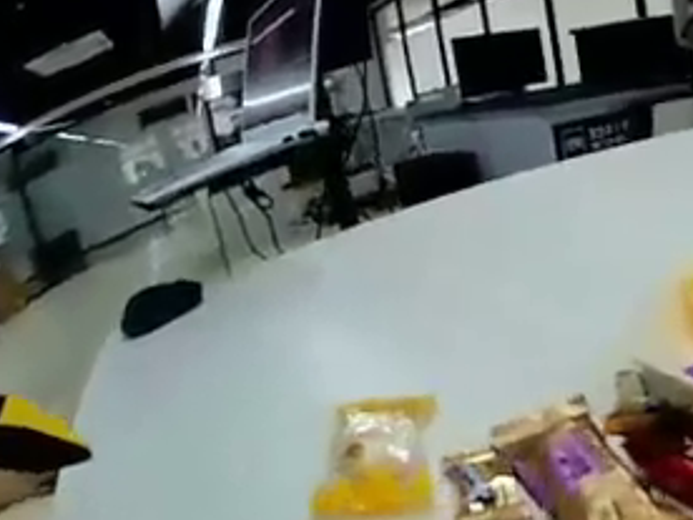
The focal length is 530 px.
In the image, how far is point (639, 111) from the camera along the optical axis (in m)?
2.03

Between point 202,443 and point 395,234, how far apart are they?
0.34 meters

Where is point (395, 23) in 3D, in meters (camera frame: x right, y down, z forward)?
(0.392, -2.709, 5.672)

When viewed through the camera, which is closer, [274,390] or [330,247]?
[274,390]

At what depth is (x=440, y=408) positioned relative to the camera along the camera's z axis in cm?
24.0

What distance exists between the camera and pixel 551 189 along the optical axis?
0.58 metres

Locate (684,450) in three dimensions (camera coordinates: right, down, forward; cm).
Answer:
(10.9, 6.4, 14.0)

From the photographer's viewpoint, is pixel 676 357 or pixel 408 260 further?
pixel 408 260

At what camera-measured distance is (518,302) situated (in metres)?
0.32

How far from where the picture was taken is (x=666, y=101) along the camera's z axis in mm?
2010

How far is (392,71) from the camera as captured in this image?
19.088 ft

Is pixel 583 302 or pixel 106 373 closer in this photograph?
pixel 583 302

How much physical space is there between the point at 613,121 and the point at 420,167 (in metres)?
0.98

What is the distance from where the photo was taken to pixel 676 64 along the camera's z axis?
2.51 meters

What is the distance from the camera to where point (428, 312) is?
0.35 meters

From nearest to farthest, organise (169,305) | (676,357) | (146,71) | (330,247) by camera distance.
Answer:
(676,357), (169,305), (330,247), (146,71)

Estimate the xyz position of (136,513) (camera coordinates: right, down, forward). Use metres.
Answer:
(-0.118, 0.121, 0.235)

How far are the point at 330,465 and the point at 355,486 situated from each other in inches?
1.15

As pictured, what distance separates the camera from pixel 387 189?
475.1 cm

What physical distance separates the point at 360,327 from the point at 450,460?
174 millimetres

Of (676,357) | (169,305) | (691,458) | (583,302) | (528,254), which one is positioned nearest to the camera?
(691,458)

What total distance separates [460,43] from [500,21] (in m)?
2.19

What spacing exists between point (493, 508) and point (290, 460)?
0.11 meters
